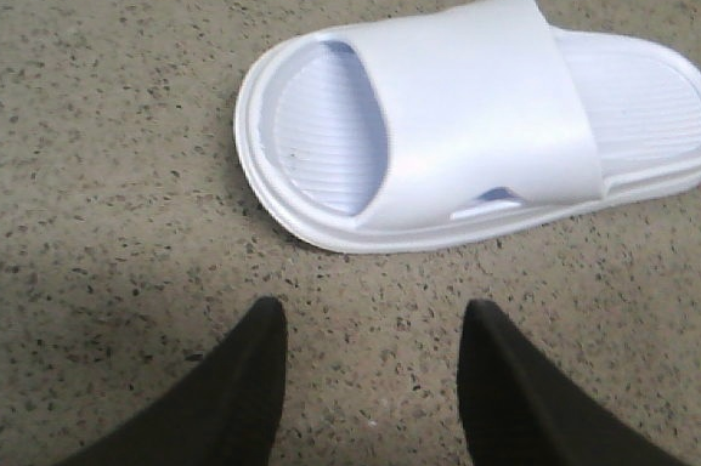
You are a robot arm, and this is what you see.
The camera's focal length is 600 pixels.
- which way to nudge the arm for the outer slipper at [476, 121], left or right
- right
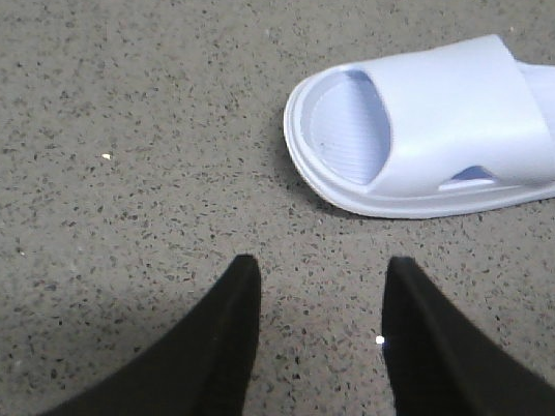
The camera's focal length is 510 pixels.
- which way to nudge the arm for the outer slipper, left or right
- right
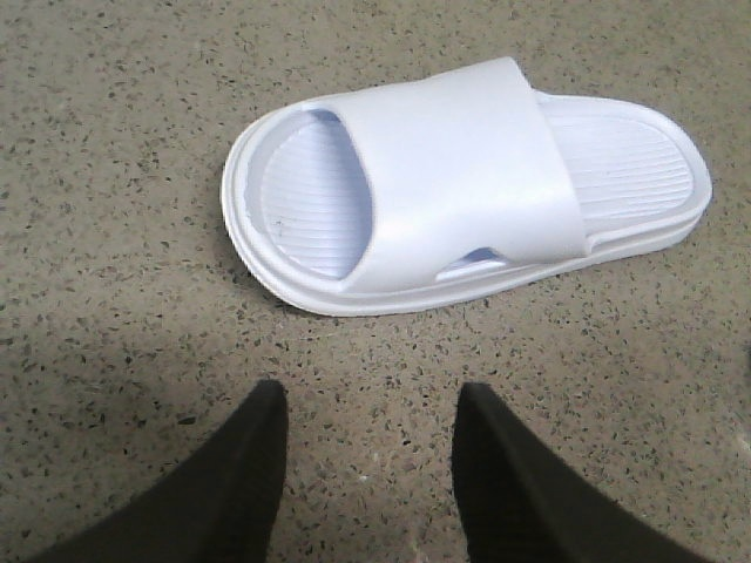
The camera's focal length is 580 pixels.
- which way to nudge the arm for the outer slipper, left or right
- right
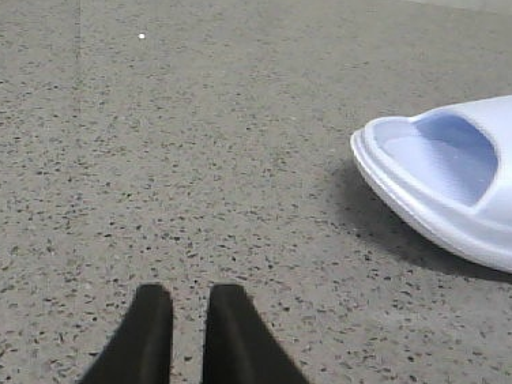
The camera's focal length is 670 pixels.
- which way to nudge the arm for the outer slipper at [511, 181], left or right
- right
